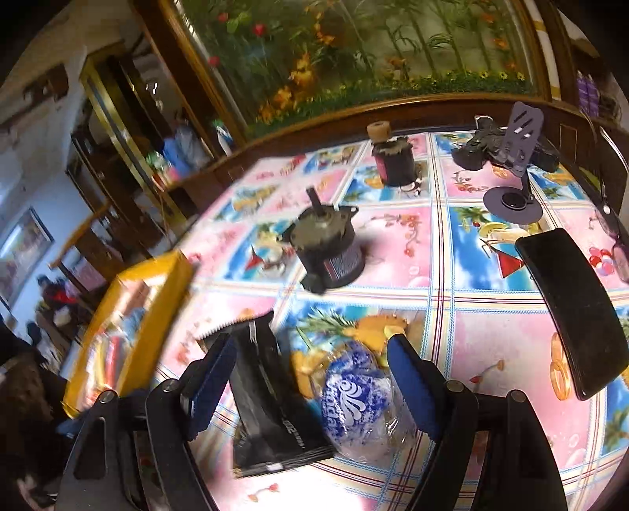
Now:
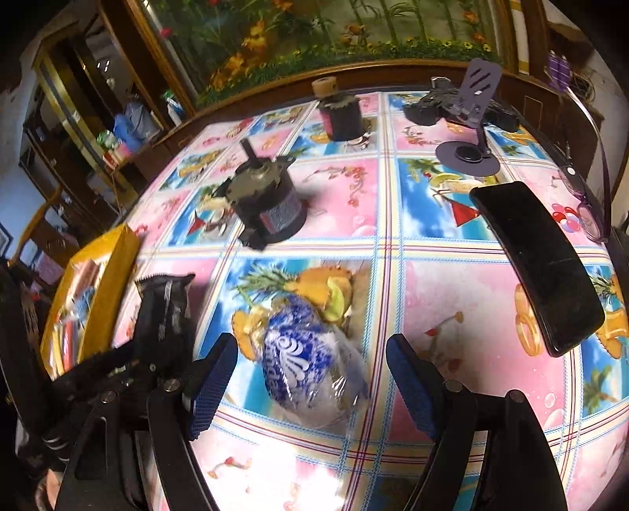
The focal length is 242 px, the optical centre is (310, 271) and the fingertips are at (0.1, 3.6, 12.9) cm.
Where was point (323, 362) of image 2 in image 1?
[379, 404]
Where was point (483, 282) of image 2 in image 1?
[524, 332]
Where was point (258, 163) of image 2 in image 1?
[322, 210]
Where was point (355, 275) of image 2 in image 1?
[410, 325]
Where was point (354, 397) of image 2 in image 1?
[402, 437]
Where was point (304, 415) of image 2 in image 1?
[356, 451]
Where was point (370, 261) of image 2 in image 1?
[424, 311]
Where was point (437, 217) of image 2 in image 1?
[485, 268]
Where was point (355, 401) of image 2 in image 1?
[403, 439]
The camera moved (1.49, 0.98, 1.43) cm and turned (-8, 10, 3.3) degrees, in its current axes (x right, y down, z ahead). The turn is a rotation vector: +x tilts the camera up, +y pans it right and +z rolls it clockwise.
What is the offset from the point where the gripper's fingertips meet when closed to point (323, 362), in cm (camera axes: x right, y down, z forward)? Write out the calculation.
In image 1: (379, 404)
Lens distortion: too large to triangulate
Depth by eye ≈ 11.0 cm
Right of the camera ≈ 0.6 cm
Down from the camera ≈ 4.4 cm
Offset = (right, down, depth) - fingertips = (0.6, 4.4, 11.0) - (0.1, 3.6, 12.9) = (0.5, 0.8, -1.9) cm
Is that point where the fingertips would close? yes
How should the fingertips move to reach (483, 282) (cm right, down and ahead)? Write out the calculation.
In image 1: (524, 332)
Lens distortion: too large to triangulate
Depth by eye ≈ 14.0 cm
Right of the camera ≈ 12.3 cm
Down from the camera ≈ 0.8 cm
Offset = (right, down, depth) - fingertips = (12.3, 0.8, 14.0) - (0.1, 3.6, 12.9) = (12.2, -2.8, 1.1) cm
Is that point where the fingertips would close? no
